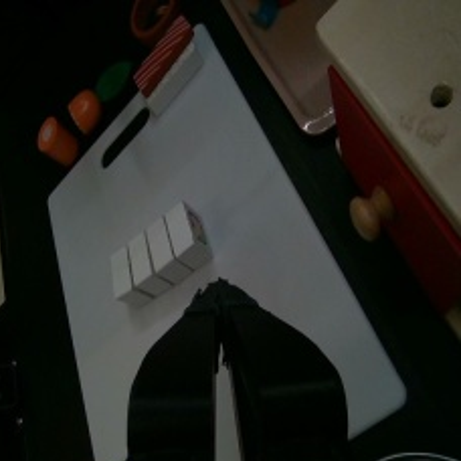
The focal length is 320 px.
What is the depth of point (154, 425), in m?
0.070
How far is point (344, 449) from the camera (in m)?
0.070
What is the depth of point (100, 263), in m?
0.380
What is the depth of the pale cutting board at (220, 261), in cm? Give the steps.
Actual size ≈ 27.9 cm
Opposite edges: (74, 343), (305, 215)
Size in pixels = sqrt((305 - 74)^2 + (343 - 215)^2) = 264 px
Depth = focal length * actual size / size in pixels = 320 * 27.9 / 264 = 33.8 cm
